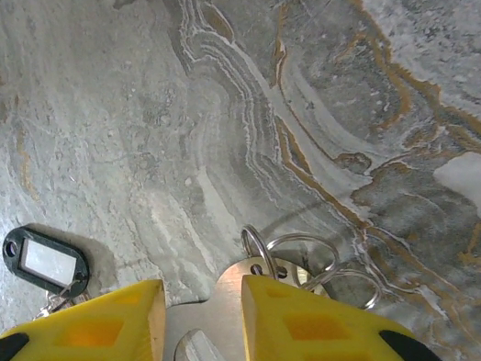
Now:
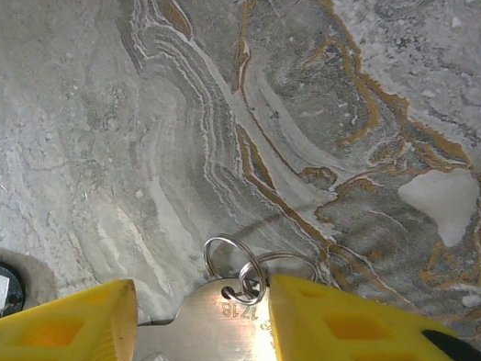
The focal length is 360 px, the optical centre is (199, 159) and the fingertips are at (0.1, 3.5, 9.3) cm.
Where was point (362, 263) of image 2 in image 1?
[399, 244]
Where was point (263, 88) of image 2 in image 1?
[299, 82]
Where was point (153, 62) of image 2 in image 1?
[200, 64]
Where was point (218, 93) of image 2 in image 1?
[258, 88]
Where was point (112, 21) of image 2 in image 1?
[164, 31]
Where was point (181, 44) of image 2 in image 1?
[224, 47]
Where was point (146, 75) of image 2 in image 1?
[193, 76]
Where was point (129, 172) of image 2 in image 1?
[179, 162]
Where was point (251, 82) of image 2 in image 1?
[287, 77]
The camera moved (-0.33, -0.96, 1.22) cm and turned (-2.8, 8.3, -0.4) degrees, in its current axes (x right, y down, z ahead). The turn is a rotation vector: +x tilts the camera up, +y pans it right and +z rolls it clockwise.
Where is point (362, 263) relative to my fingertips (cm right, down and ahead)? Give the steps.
In image 1: (399, 244)
Lens distortion: small
Corrected for the turn = (399, 244) rotated by (2.8, -8.3, 0.4) degrees = (333, 222)
Disparity in y = 222 - 263 = -41 px
Pixels from centre = 222 - 159 = 63 px
Depth = (focal length · move down - pixels from centre · move ahead) / disparity = (360 · (-0.96) - 63 · 1.22) / (-41) = (-345.6 - 76.86) / (-41) = -422.46 / (-41) = 10.3 cm
Right of the camera = (x - centre x) · depth / focal length = (362 - 199) · 10.3 / 360 = 4.7 cm
Down from the camera = (y - centre y) · depth / focal length = (263 - 159) · 10.3 / 360 = 3.0 cm
Offset = (right, down, depth) - fingertips = (4.7, 3.0, 10.3) - (0.1, 3.5, 9.3) = (4.6, -0.5, 1.0) cm
Between the fingers? maybe
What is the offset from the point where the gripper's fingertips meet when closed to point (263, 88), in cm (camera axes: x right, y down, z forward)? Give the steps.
In image 1: (299, 82)
Lens distortion: small
Corrected for the turn = (299, 82) rotated by (2.8, -8.3, 0.4) degrees = (246, 66)
Disparity in y = 66 - 88 = -22 px
Pixels from centre = 66 - 159 = -93 px
Depth = (focal length · move down - pixels from centre · move ahead) / disparity = (360 · (-0.96) - (-93) · 1.22) / (-22) = (-345.6 - (-113.46)) / (-22) = -232.14 / (-22) = 10.6 cm
Right of the camera = (x - centre x) · depth / focal length = (263 - 199) · 10.6 / 360 = 1.9 cm
Down from the camera = (y - centre y) · depth / focal length = (88 - 159) · 10.6 / 360 = -2.1 cm
Offset = (right, down, depth) - fingertips = (1.9, -2.1, 10.6) - (0.1, 3.5, 9.3) = (1.8, -5.6, 1.3) cm
Between the fingers? no
